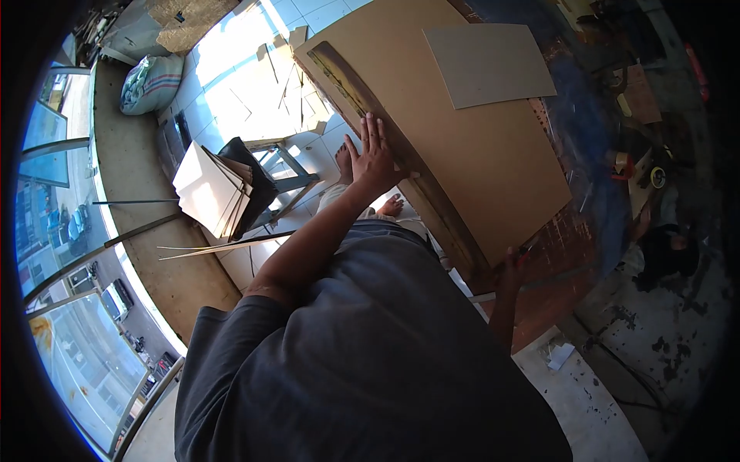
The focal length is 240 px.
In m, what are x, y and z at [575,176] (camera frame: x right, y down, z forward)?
(0.594, -0.147, 0.520)

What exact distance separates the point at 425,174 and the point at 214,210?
2.643 feet

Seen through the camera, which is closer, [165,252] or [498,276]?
[498,276]

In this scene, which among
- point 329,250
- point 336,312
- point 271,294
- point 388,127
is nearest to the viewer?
point 336,312

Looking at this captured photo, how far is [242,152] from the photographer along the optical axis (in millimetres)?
849

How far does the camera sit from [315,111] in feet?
4.314

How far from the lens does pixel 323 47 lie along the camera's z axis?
17.78 inches

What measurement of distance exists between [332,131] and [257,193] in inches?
26.82

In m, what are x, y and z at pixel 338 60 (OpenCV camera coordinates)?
(-0.096, -0.393, 0.461)

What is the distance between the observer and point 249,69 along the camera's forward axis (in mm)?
1205

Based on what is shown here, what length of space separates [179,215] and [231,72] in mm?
1137

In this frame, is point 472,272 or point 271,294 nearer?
point 271,294

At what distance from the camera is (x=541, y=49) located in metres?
0.425

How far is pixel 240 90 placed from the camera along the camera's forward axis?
1260mm

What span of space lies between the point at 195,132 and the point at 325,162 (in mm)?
1220

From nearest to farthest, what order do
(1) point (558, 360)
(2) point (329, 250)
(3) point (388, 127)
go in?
(2) point (329, 250), (3) point (388, 127), (1) point (558, 360)

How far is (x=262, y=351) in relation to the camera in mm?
173

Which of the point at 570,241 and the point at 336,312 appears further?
the point at 570,241

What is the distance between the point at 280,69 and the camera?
1.209 meters

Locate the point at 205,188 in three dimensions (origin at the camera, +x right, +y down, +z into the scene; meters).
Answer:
(-0.709, -0.150, 0.770)

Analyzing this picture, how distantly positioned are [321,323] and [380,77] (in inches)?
20.17

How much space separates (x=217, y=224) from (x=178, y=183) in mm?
312

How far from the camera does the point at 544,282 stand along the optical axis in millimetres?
615
